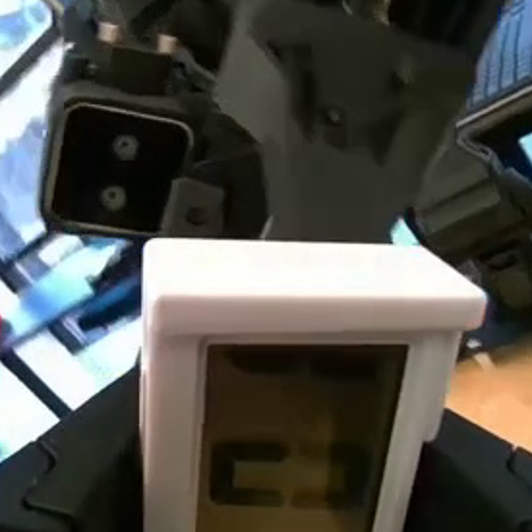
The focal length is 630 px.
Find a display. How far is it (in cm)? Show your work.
Location: (300, 399)
Opposite edges: (202, 478), (376, 489)
Size in pixels = sqrt((376 - 202)^2 + (489 - 478)^2) = 174 px
Actual size: about 2.1 cm
Depth = focal length * actual size / size in pixels = 630 * 2.1 / 174 = 7.6 cm
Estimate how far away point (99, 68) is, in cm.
19.8
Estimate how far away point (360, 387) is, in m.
0.071
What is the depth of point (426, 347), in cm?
6.8
